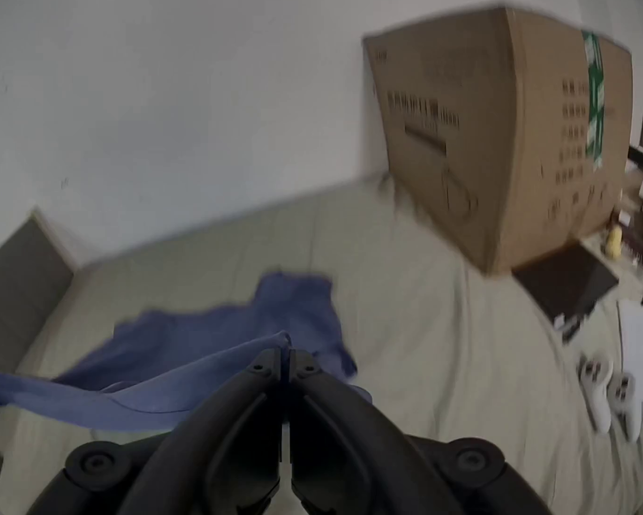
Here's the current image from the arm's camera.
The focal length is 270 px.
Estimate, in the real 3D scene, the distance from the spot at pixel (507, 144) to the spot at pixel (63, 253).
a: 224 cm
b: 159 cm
b: 159 cm

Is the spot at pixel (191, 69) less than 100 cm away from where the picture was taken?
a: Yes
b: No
a: Yes

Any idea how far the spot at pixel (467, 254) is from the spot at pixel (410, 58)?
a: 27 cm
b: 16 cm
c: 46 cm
c: 46 cm

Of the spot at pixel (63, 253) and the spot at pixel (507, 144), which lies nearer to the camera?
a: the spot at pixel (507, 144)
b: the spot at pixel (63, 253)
a: the spot at pixel (507, 144)

